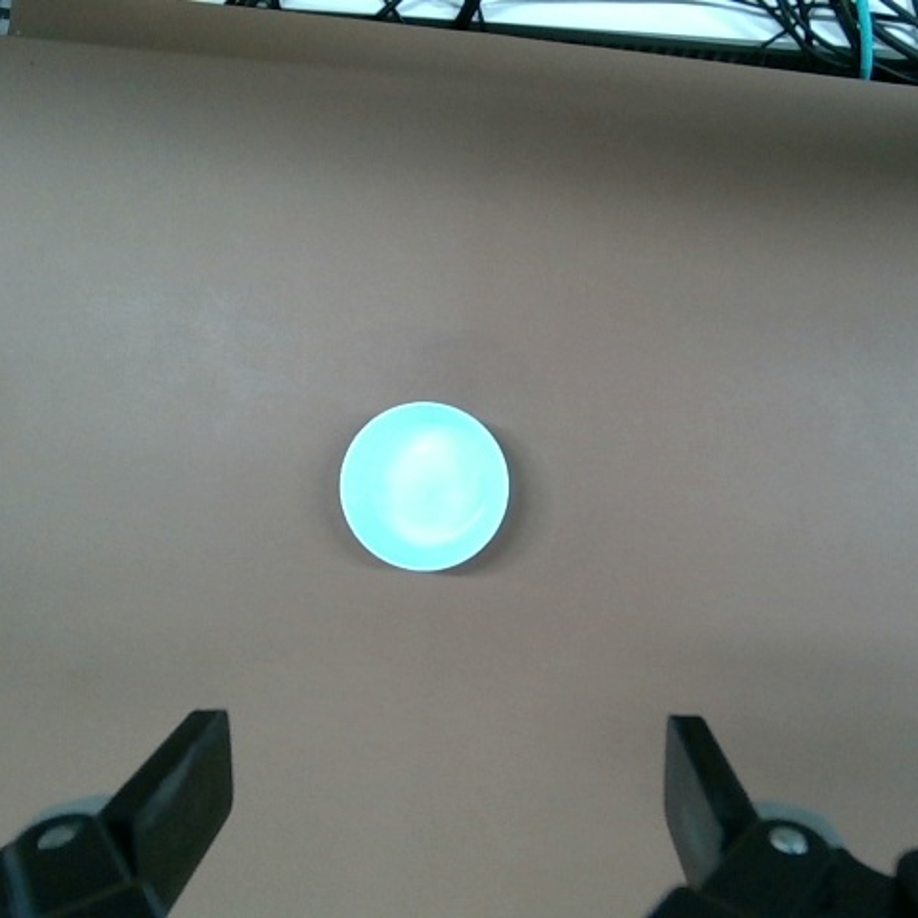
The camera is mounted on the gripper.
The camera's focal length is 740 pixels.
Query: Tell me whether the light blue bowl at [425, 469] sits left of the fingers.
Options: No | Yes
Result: Yes
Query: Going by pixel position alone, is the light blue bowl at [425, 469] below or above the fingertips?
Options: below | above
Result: above
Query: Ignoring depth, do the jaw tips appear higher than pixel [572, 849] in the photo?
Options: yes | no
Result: yes
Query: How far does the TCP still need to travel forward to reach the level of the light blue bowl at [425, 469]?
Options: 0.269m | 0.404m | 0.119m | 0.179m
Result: 0.404m
